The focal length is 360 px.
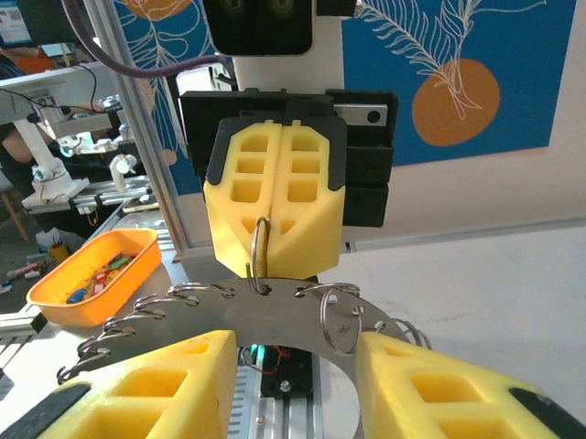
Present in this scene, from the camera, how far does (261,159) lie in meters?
0.133

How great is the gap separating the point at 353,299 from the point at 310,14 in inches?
4.19

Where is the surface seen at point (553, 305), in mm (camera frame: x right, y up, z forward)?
(389, -127, 527)

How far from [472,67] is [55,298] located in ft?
2.901

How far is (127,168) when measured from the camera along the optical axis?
1.140 m

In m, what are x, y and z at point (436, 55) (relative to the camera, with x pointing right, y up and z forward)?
(0.256, 0.290, 0.629)

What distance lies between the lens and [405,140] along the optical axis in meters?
0.707

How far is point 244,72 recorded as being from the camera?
170mm

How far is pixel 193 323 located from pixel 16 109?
86.0 cm

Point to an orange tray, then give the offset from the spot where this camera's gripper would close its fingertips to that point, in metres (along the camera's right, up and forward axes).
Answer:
(55, 288), offset (-0.454, -0.099, 0.591)

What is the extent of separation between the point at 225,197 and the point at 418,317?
49.9cm

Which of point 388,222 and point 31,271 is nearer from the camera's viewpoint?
point 388,222

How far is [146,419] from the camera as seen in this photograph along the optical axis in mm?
59

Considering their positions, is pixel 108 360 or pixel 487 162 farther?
pixel 487 162

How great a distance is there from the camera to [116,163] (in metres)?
1.128

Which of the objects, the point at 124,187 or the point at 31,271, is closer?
the point at 124,187

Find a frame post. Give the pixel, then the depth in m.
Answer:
(146,137), 0.696 m

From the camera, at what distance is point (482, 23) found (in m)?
0.605

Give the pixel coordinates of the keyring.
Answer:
[255, 260]

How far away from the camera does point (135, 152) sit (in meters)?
1.196
